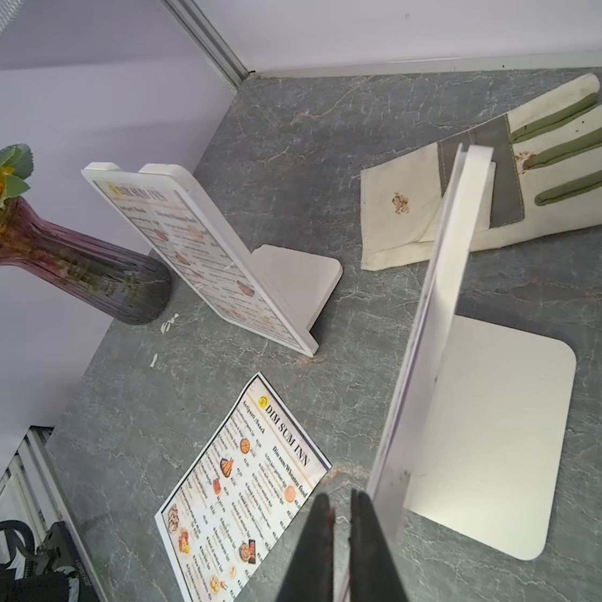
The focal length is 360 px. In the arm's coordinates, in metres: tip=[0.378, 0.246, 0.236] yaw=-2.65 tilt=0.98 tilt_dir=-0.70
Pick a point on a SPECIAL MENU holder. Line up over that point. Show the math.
SPECIAL MENU holder: at (268, 290)
Where the gripper would land: (480, 497)
Offset right in the image ≈ -0.134 m
Offset up in the image ≈ 0.149 m
Image right, in the arm's axes = (cos(yaw), sin(yaw)) = (cos(-2.65), sin(-2.65)) = (-0.882, -0.472)
Image up, in the arm's axes = (-sin(yaw), cos(yaw)) = (0.472, -0.882)
Move = offset right * image right + offset up * image up = -0.134 * (-0.882, -0.472) + 0.149 * (0.472, -0.882) = (0.189, -0.068) m
Goal = tip + move = (0.378, 0.246) + (0.189, -0.068) = (0.567, 0.178) m
Length of the move = sqrt(0.189^2 + (-0.068)^2) = 0.201 m
Lined up before moving (within 0.02 m)? 0.201 >= 0.02, so no
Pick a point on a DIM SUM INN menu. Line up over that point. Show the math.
DIM SUM INN menu: at (250, 480)
Where the gripper would land: (480, 497)
Offset right in the image ≈ -0.228 m
Offset up in the image ≈ 0.011 m
Image right, in the arm's axes = (cos(yaw), sin(yaw)) = (cos(-2.65), sin(-2.65)) = (-0.882, -0.472)
Image up, in the arm's axes = (-sin(yaw), cos(yaw)) = (0.472, -0.882)
Move = offset right * image right + offset up * image up = -0.228 * (-0.882, -0.472) + 0.011 * (0.472, -0.882) = (0.206, 0.098) m
Goal = tip + move = (0.378, 0.246) + (0.206, 0.098) = (0.584, 0.344) m
Length of the move = sqrt(0.206^2 + 0.098^2) = 0.228 m
Lined up before moving (within 0.02 m)? 0.228 >= 0.02, so no
